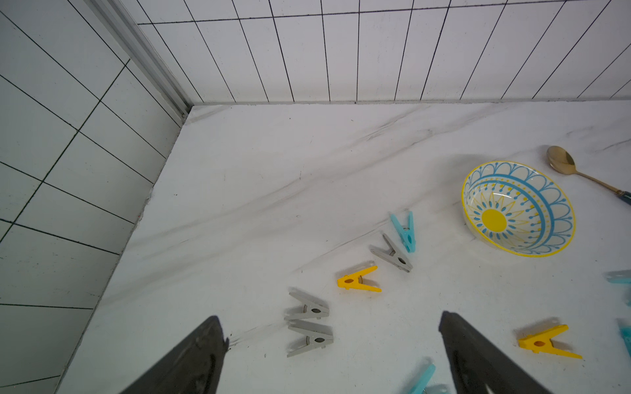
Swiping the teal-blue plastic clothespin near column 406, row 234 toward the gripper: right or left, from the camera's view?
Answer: left
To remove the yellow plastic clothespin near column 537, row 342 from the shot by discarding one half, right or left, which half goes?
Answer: right
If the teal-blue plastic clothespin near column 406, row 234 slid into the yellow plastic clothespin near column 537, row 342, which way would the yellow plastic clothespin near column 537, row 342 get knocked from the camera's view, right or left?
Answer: right
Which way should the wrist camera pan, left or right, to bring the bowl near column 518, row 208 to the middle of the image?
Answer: right
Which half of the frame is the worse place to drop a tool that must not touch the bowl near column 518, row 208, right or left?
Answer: right
